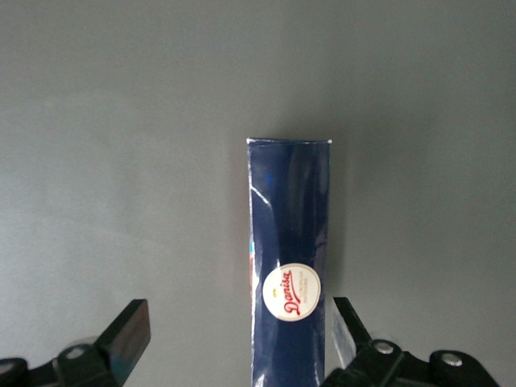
Query: Looking at the picture, what's the actual width of the white round logo near [291, 290], in mm? Format: JSON
Result: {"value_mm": 31}
Query: What's the distance from my viewpoint to the white round logo near [291, 290], in mm? Format: JSON
Result: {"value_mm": 165}
